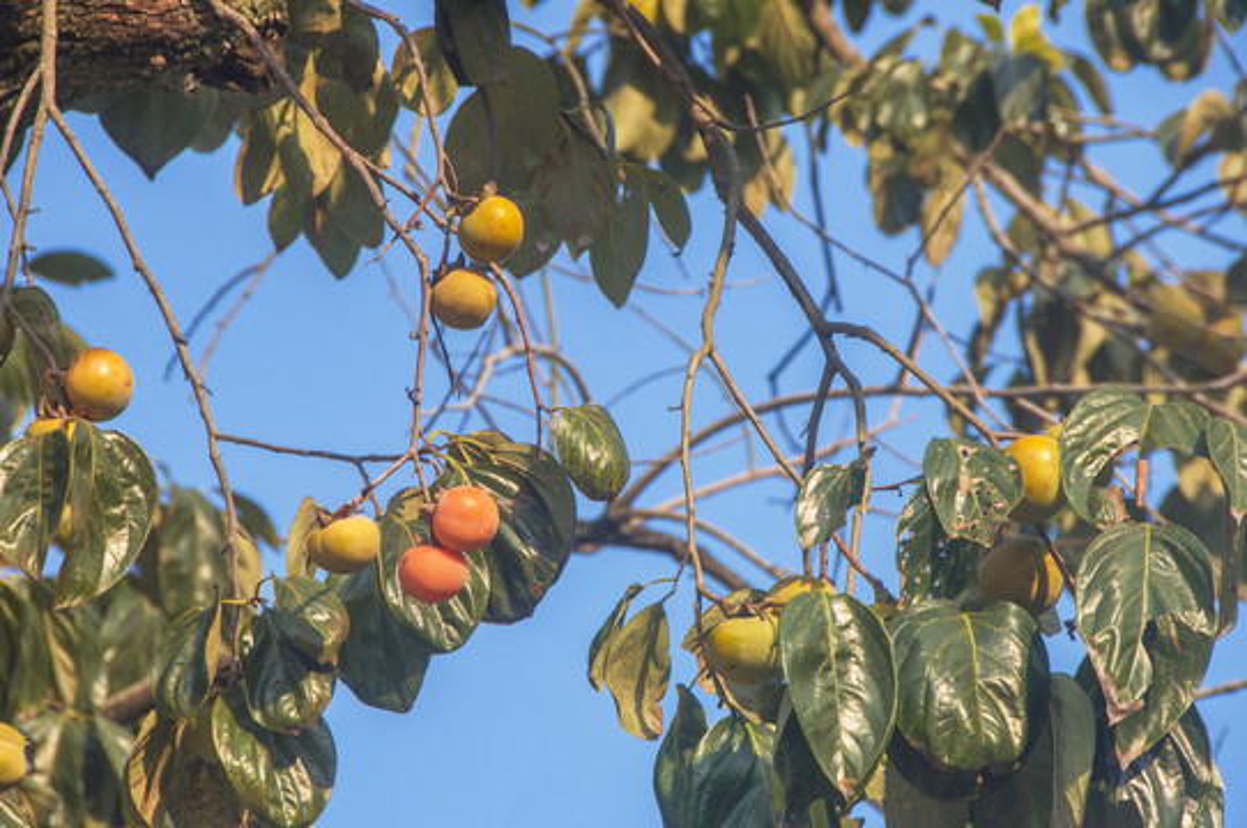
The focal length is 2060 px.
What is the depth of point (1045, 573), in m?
1.12
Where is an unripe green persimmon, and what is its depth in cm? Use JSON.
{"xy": [1020, 576], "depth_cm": 111.9}
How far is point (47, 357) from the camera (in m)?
1.12
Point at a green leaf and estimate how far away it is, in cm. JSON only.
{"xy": [1146, 626], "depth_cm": 106.7}
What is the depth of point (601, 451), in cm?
117.1
